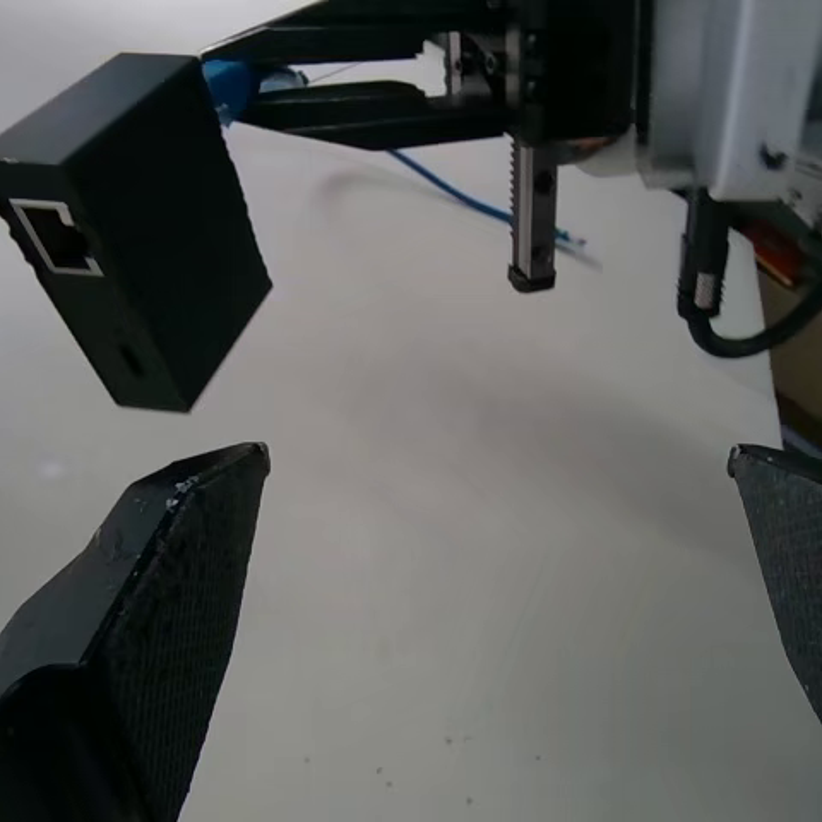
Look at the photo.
To grasp the small black box at <113, 184>, the gripper must open about 4.3cm.
